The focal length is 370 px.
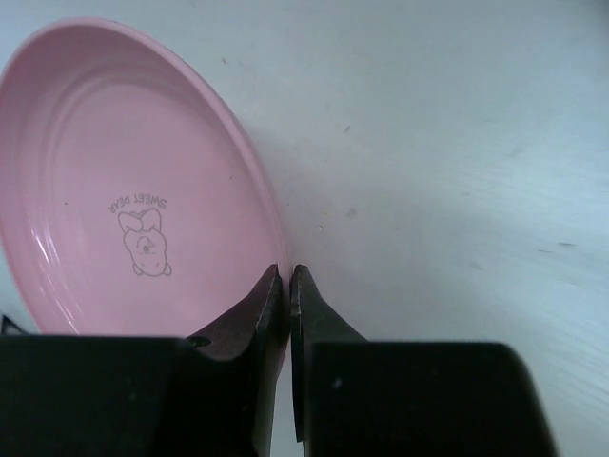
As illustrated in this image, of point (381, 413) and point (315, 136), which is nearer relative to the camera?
point (381, 413)

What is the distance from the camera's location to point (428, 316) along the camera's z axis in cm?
18.9

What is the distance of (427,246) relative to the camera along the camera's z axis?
18.8cm

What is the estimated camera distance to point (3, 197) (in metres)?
0.21

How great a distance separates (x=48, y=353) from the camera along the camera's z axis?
0.109 ft

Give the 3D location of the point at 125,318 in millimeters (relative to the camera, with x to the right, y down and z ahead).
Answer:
(-100, 47, 206)

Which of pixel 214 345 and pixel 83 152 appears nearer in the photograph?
pixel 214 345

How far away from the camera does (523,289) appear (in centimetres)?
17.0

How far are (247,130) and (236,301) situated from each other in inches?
4.39

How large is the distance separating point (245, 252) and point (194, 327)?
2.08 inches

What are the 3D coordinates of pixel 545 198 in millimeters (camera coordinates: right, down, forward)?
(108, -16, 166)

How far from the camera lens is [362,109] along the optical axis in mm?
201

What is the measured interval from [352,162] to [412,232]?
50 millimetres

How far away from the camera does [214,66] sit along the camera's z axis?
0.24m

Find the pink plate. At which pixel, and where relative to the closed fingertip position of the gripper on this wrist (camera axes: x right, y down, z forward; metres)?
[133,209], offset (-0.080, -0.029, 0.038)

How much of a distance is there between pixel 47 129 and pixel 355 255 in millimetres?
177

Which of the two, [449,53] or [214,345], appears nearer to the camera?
[214,345]

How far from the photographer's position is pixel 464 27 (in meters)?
0.18
